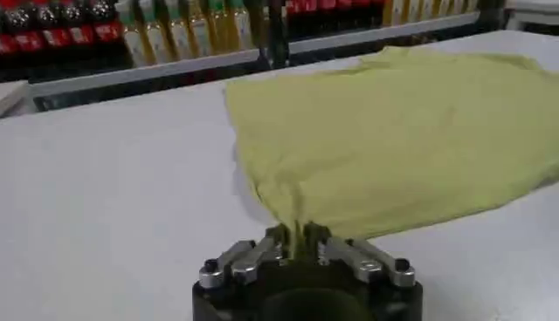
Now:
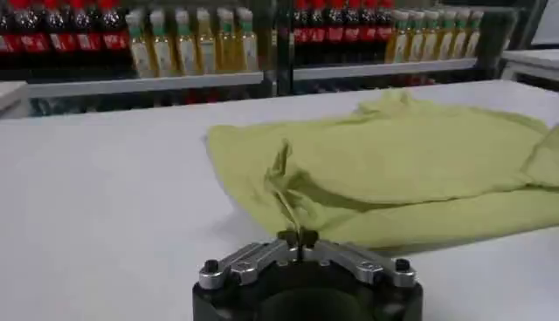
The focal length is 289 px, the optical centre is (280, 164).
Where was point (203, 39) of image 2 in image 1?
[194, 21]
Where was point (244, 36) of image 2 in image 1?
[236, 13]
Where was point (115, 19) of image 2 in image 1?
[105, 9]
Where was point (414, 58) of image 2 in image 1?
[413, 18]
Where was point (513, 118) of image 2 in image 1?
[514, 66]
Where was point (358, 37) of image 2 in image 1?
[353, 2]
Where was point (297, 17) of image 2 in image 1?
out of view
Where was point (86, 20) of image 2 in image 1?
[76, 13]
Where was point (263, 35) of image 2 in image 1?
[255, 10]
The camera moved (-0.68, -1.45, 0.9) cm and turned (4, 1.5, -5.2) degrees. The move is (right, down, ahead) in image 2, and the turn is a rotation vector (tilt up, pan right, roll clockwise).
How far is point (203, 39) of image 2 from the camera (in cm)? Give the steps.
In image 1: (194, 21)
Lens distortion: small
Corrected for the turn = (194, 21) rotated by (-4, -1.5, 5.2) degrees = (201, 37)
Shift in x = 201 - 203 = -2 px, too small to triangulate
Depth by eye: about 95.5 cm
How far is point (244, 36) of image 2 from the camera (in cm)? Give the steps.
In image 1: (236, 13)
Lens distortion: small
Corrected for the turn = (236, 13) rotated by (-4, -1.5, 5.2) degrees = (242, 34)
Shift in x = 242 - 244 = -2 px, too small to triangulate
Depth by eye: about 99.2 cm
